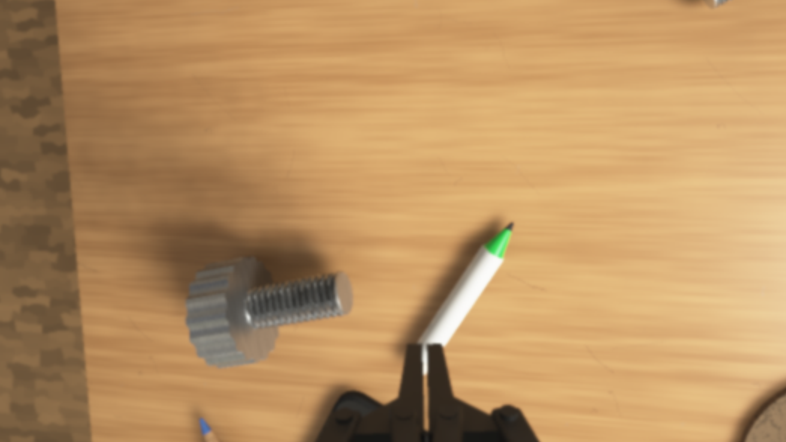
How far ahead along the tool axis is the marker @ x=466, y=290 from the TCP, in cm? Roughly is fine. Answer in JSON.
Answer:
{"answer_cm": 7}
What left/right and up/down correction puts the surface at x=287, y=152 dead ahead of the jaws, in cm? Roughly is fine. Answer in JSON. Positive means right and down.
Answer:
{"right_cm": -7, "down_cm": -5}
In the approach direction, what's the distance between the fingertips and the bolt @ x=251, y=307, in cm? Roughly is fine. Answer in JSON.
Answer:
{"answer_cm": 7}
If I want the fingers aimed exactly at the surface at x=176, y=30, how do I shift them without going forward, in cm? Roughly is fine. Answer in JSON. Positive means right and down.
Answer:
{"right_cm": -12, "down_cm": -11}
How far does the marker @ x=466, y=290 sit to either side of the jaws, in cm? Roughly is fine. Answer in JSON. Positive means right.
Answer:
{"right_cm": 2}
